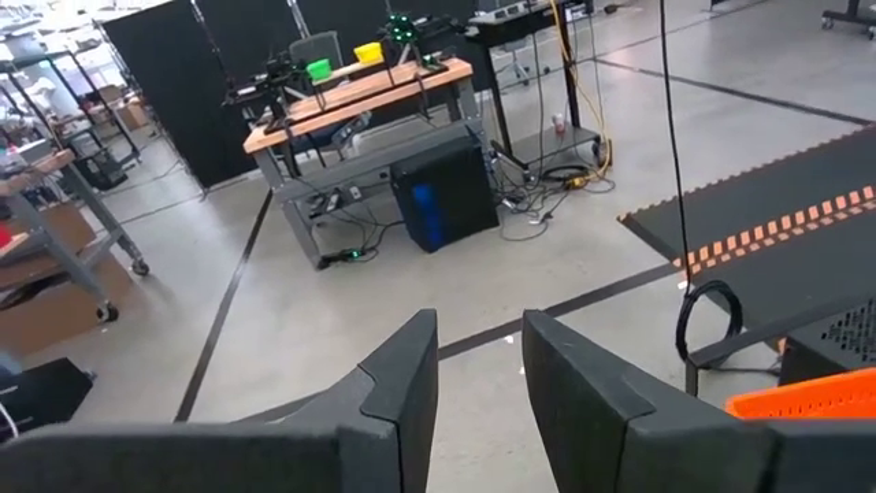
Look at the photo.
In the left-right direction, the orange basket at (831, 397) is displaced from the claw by 273 mm to the right.
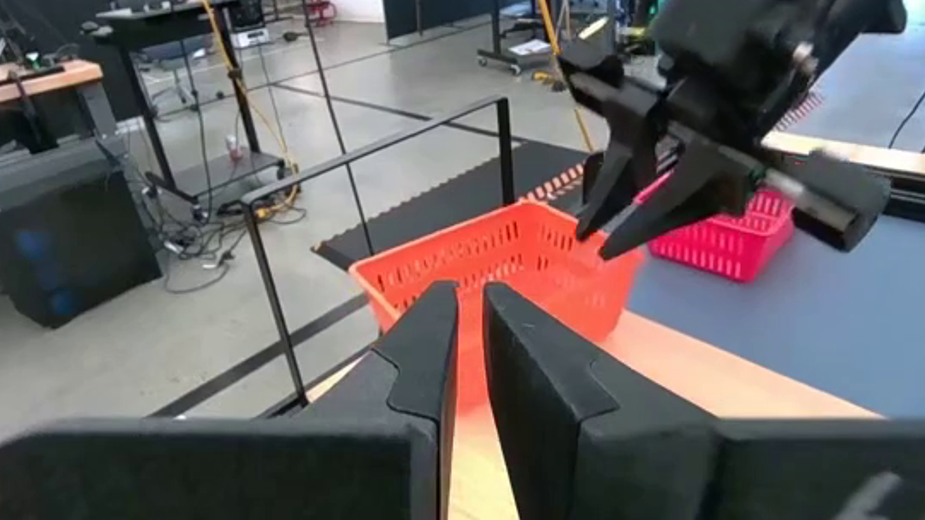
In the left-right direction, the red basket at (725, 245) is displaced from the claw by 247 mm to the right.
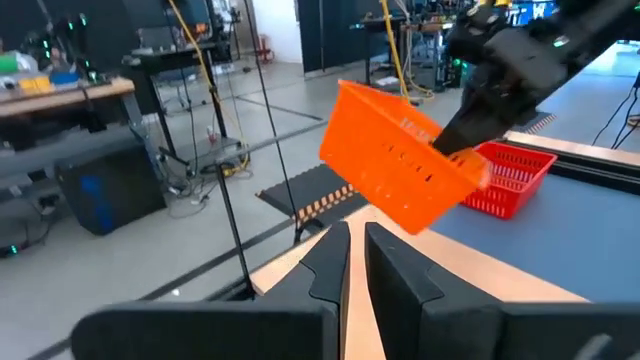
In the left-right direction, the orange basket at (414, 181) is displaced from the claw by 68 mm to the right.
